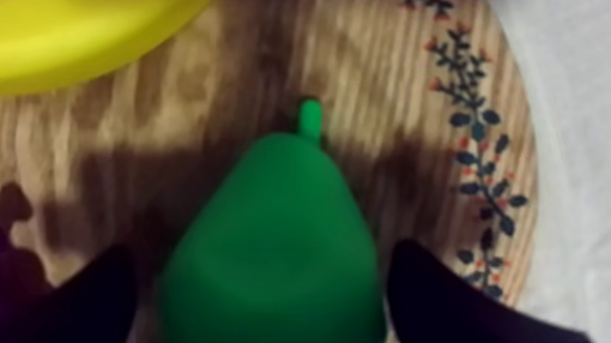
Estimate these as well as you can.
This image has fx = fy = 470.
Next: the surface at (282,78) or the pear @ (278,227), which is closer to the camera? The pear @ (278,227)
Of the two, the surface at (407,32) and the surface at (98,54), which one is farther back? The surface at (407,32)
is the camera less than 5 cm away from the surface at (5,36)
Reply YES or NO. NO
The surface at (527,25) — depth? 15.3 cm
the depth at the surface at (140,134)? 14.5 cm
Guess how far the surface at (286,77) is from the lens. 14.6 cm
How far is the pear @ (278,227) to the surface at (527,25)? 12.0 cm
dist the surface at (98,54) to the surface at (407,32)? 9.5 cm
